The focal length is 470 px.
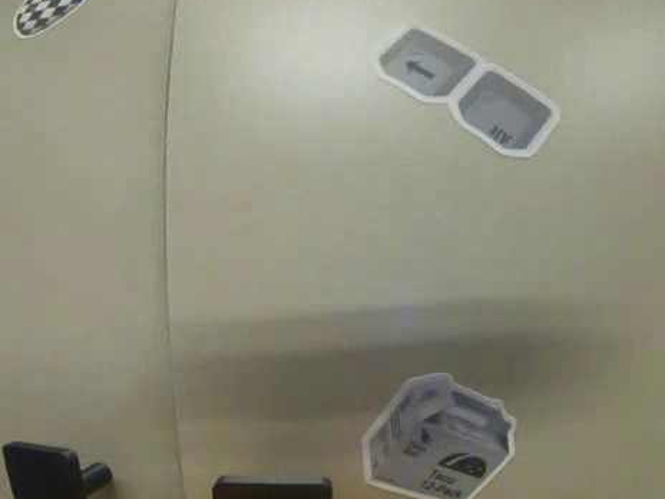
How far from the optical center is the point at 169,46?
153 mm

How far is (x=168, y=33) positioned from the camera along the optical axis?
154 millimetres

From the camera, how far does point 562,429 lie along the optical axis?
0.395 feet

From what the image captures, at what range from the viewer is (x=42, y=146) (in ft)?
0.50

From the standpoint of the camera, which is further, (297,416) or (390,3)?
(390,3)

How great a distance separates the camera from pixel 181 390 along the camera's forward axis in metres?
0.13

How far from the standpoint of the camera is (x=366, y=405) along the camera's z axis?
12.7 centimetres

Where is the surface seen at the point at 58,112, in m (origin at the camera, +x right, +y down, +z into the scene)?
(-0.103, -0.068, 0.153)

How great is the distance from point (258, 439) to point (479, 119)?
0.13m

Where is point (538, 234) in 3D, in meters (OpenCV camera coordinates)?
(0.062, -0.008, 0.131)

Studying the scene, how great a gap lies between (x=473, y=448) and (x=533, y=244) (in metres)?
0.07

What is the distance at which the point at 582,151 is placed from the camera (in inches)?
5.26

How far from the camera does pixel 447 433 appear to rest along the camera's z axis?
0.12 meters

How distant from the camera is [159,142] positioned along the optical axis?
0.479 ft

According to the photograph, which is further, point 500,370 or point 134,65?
point 134,65

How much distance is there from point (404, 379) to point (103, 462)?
0.11m

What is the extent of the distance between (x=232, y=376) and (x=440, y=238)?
0.08m

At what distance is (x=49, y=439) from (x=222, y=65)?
0.544 ft

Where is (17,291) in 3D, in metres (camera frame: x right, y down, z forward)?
(-0.115, 0.012, 0.142)

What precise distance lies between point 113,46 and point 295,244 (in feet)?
0.40
